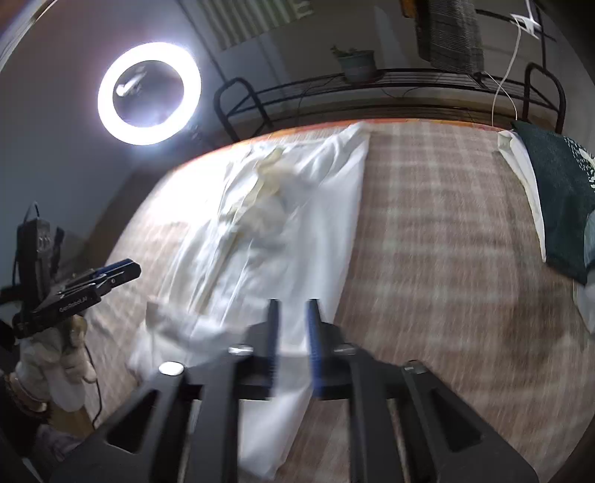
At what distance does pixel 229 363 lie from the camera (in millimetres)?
69

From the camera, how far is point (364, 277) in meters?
0.190

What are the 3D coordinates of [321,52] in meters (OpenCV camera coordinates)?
(0.149, -1.051, 0.888)

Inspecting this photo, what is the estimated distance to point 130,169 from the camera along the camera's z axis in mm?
2012

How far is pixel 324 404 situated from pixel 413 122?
38.6 cm

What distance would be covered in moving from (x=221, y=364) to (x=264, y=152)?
37.7 cm

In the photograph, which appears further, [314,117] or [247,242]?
[314,117]

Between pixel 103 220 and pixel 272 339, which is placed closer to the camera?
pixel 272 339

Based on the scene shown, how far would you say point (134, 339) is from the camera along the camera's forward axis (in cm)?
25.8

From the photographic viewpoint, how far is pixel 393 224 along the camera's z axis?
0.206 metres

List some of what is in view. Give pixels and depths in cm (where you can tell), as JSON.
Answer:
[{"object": "potted plant", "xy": [357, 63], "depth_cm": 59.9}, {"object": "white pillow", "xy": [297, 248], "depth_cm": 22.3}, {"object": "ring light", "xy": [149, 93]}, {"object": "black metal rail", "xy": [399, 84], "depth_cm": 60.2}]

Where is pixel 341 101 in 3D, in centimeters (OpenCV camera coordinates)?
(26.4, -79.5, 104.0)

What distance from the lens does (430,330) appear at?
5.63 inches

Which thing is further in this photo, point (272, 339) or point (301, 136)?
point (301, 136)

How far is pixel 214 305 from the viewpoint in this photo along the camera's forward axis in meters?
0.219

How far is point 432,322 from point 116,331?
445 millimetres

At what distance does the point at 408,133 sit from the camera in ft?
0.898

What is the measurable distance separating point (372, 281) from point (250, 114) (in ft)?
4.936
